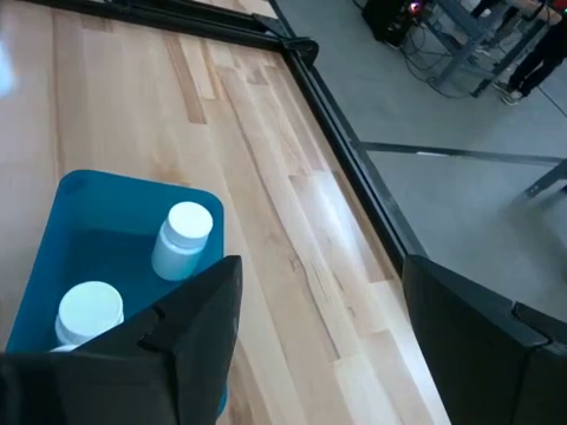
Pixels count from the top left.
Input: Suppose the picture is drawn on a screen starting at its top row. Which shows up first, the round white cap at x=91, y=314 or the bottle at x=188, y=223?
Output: the bottle
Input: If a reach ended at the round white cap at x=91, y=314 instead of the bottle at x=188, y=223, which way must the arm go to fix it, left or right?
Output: right
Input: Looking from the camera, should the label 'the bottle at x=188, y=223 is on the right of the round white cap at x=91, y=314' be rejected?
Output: no
